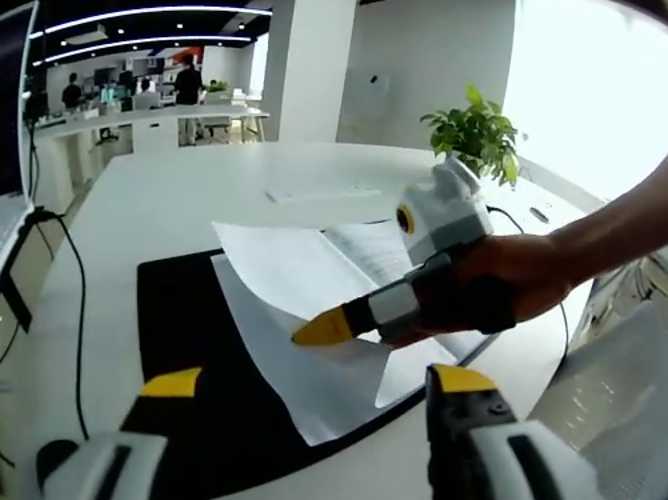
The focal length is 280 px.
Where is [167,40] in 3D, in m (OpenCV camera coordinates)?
(-3.806, -4.922, 4.314)

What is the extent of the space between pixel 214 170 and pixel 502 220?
84.1 cm

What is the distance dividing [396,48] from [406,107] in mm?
809

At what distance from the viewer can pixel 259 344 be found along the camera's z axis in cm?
26.5

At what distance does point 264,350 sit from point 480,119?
3.198 ft

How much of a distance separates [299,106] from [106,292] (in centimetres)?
285.6

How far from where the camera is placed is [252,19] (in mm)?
4622

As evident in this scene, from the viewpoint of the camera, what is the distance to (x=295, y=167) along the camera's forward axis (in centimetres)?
80.3

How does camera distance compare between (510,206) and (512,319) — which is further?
(510,206)

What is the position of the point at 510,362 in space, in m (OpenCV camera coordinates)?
(0.223, 0.140, 0.282)

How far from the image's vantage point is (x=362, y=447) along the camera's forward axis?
19.0cm

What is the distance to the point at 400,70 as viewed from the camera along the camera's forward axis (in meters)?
2.747

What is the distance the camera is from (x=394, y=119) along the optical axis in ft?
9.899

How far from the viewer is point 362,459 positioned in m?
0.180

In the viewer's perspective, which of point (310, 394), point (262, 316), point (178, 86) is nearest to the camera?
point (310, 394)

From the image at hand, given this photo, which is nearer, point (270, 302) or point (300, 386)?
point (300, 386)

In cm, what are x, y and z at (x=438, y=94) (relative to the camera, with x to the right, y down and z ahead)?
(112.0, -162.1, 248.0)

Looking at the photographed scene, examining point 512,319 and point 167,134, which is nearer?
point 512,319

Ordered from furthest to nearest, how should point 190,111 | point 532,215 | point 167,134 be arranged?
point 190,111 > point 167,134 > point 532,215

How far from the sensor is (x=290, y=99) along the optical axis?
2.562 metres

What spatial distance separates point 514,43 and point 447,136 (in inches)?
82.95

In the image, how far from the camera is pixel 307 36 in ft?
7.322

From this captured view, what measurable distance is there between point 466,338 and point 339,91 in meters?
3.131
